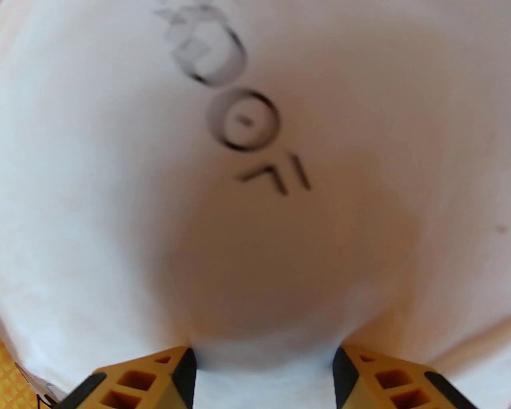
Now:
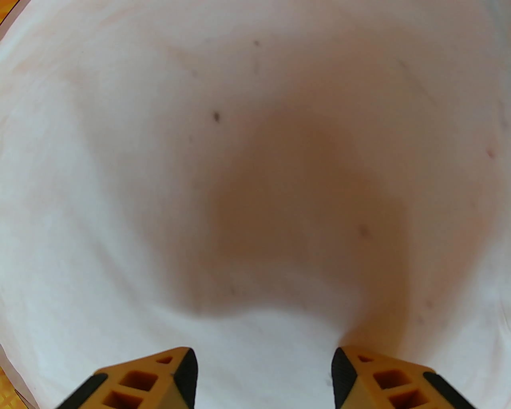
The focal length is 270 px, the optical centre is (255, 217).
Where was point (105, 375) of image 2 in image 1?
on the gripper
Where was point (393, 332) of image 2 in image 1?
[348, 123]
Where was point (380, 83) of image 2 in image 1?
out of view
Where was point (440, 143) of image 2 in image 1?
out of view
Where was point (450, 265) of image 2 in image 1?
[403, 36]
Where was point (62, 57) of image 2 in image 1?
out of view
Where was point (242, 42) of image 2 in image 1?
out of view
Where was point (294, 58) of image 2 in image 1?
out of view
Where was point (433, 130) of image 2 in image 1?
out of view
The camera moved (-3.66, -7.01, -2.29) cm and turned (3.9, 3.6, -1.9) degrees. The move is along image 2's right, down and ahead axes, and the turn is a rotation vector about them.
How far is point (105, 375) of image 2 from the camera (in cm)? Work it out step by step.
In image 1: it moves with the camera, so can't triangulate
Depth by eye ≈ 6.0 cm
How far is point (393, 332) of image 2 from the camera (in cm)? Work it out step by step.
In image 1: (348, 123)
Lens distortion: too large to triangulate
Depth by eye ≈ 9.6 cm
